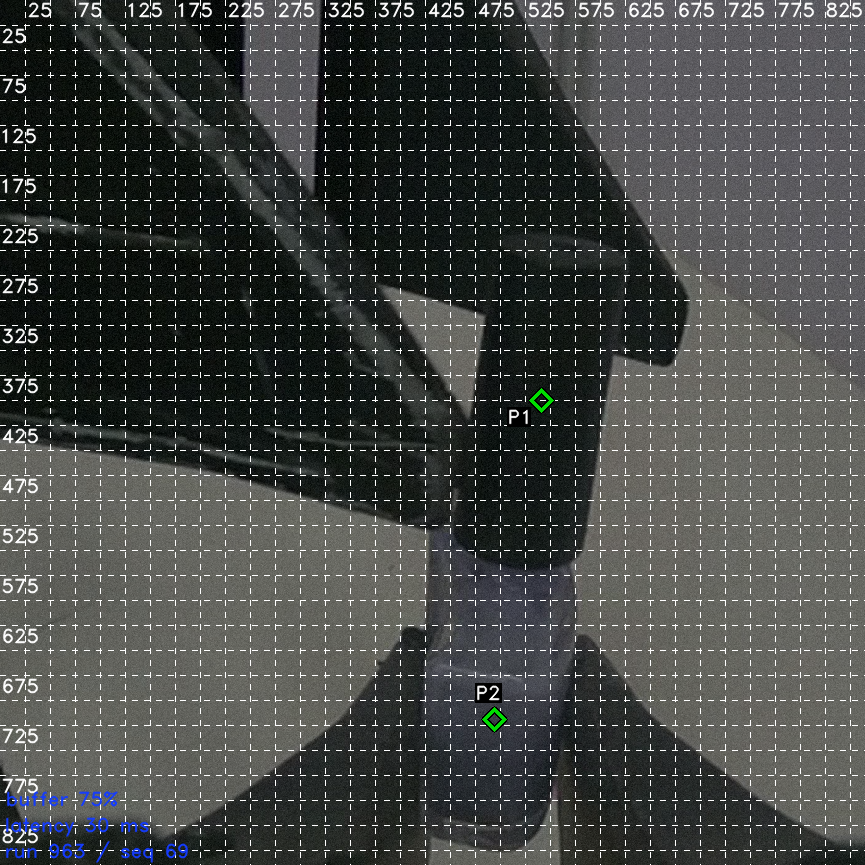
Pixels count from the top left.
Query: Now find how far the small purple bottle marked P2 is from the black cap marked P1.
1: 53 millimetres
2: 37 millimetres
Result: 2
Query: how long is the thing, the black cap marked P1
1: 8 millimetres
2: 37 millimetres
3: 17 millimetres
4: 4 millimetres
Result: 2
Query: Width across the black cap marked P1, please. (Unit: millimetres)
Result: 14 millimetres.
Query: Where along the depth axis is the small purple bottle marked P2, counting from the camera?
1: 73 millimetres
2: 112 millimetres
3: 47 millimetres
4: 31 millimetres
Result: 2
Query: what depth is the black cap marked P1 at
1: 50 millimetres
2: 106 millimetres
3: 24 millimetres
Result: 2
